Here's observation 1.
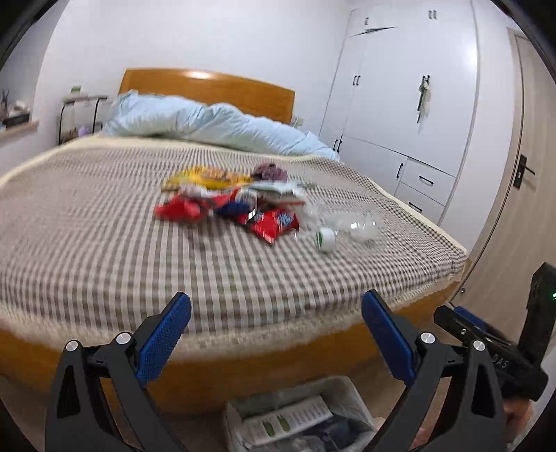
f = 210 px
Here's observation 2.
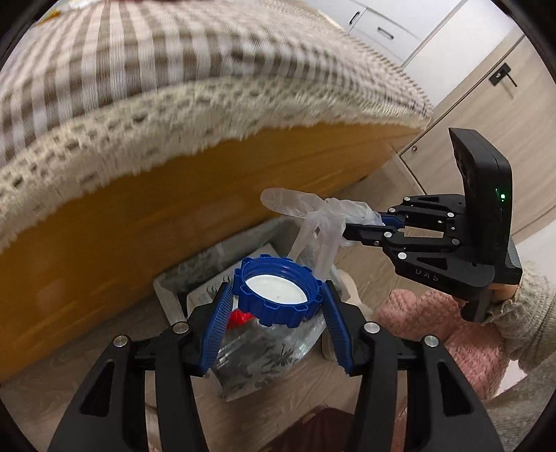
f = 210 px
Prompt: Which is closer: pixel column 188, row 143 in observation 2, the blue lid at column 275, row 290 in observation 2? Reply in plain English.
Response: Of pixel column 188, row 143 in observation 2 and the blue lid at column 275, row 290 in observation 2, the lower depth value goes to pixel column 188, row 143 in observation 2.

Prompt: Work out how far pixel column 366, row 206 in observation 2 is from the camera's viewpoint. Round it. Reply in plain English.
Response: The scene depth at pixel column 366, row 206 in observation 2 is 19 cm.

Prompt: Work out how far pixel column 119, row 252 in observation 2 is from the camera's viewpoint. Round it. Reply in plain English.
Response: The camera sees pixel column 119, row 252 in observation 2 at a depth of 14 cm.

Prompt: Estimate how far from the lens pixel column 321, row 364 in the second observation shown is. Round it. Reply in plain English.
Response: The range from the camera to pixel column 321, row 364 in the second observation shown is 47 cm.

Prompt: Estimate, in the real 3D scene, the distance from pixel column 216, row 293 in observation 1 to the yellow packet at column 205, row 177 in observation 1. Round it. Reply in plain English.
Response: In the real scene, pixel column 216, row 293 in observation 1 and the yellow packet at column 205, row 177 in observation 1 are separated by 26 cm, point to point.

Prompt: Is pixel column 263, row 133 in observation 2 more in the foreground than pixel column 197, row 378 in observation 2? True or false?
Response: True.

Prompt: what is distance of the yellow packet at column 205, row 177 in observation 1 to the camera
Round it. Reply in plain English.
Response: By my estimate, the yellow packet at column 205, row 177 in observation 1 is 38 cm from the camera.

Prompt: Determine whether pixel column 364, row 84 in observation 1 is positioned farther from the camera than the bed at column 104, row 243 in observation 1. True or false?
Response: True.

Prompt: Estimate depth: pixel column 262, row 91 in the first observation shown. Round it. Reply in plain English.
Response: The range from the camera to pixel column 262, row 91 in the first observation shown is 180 cm.

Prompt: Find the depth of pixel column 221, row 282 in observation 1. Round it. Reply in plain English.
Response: Pixel column 221, row 282 in observation 1 appears at a camera distance of 21 cm.

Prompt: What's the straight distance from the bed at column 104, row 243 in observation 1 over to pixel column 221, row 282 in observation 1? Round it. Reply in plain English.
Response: Taking depth into account, the bed at column 104, row 243 in observation 1 and pixel column 221, row 282 in observation 1 are 15 cm apart.

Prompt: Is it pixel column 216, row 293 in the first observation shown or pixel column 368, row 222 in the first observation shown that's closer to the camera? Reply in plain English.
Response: Measured from the camera, the closer of pixel column 216, row 293 in the first observation shown and pixel column 368, row 222 in the first observation shown is pixel column 216, row 293 in the first observation shown.

